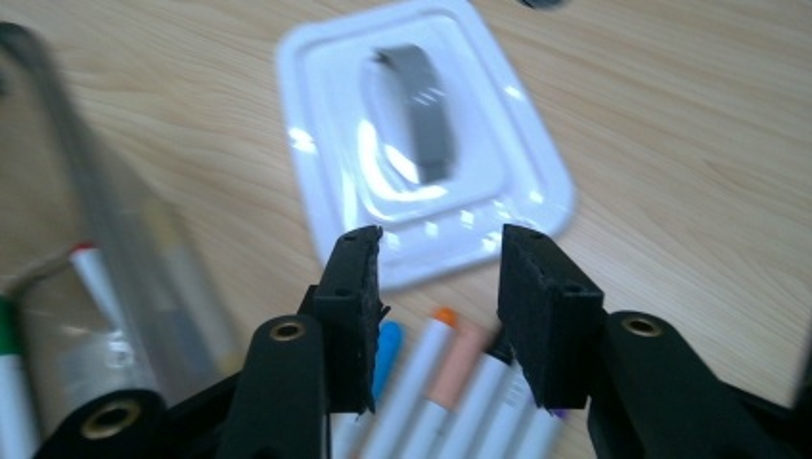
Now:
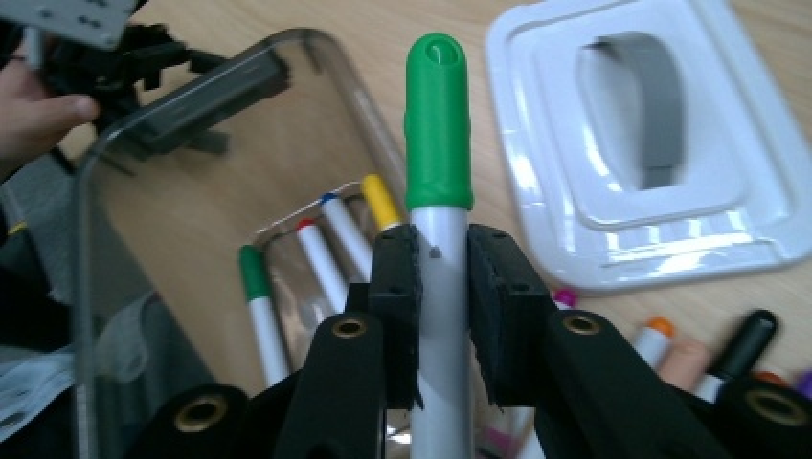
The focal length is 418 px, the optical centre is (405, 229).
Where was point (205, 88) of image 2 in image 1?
moved
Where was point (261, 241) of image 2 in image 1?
[13, 289]
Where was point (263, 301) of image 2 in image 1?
[7, 359]
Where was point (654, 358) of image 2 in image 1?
[436, 347]
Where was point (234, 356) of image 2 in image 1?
out of view
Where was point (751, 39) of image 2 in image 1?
[506, 52]
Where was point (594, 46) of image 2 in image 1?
[379, 60]
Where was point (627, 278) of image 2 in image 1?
[415, 274]
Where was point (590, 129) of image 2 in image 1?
[375, 134]
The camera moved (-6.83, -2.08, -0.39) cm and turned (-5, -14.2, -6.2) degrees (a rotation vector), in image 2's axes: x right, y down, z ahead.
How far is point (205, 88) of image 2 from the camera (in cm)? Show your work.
Match in image 1: it moved, so can't triangulate
Estimated depth ≈ 23.4 cm
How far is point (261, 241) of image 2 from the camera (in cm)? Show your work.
Match in image 1: (13, 289)
Lens distortion: small
With the camera's turn undone = (13, 289) rotated by (5, 14.2, 6.2) degrees = (173, 215)
Disparity in x = 173 − 261 = -88 px
Pixels from centre = 173 − 405 = -232 px
Depth = (focal length × move right − pixels from centre × move ahead) ÷ disparity = (418 × (-6.83) − (-232) × (-0.39)) ÷ (-88) = (-2854.94 − 90.48) ÷ (-88) = -2945.42 ÷ (-88) = 33.5 cm
